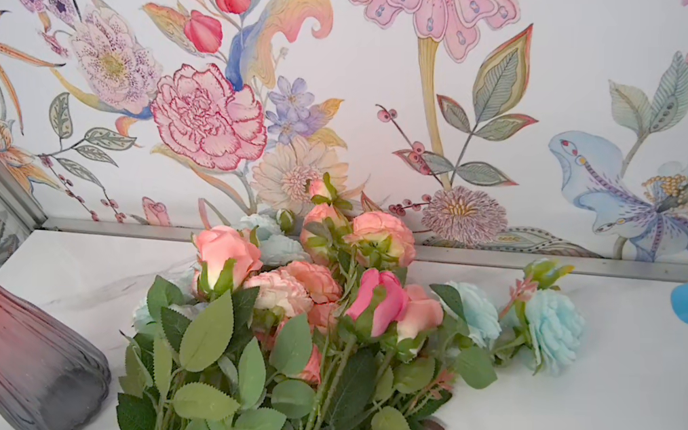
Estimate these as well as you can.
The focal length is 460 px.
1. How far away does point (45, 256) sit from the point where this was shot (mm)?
Approximately 686 mm.
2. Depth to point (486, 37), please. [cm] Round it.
Approximately 39 cm.
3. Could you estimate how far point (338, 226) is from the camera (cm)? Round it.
Approximately 51 cm.
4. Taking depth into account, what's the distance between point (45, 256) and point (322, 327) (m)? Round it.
Approximately 0.53 m.
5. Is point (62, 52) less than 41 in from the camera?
Yes.
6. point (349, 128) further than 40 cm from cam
Yes.
